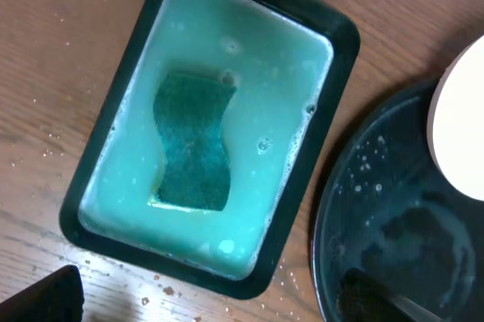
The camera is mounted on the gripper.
| forward reach from the gripper tips to the green sponge at x=192, y=97 | 0.218 m |
| forward reach from the gripper tips to the black tray at x=331, y=23 | 0.257 m |
| horizontal and vertical gripper correction for the green sponge at x=192, y=97 | 0.017 m left / 0.008 m up |
| the black tray at x=331, y=23 horizontal offset from tool tip | 0.114 m right |
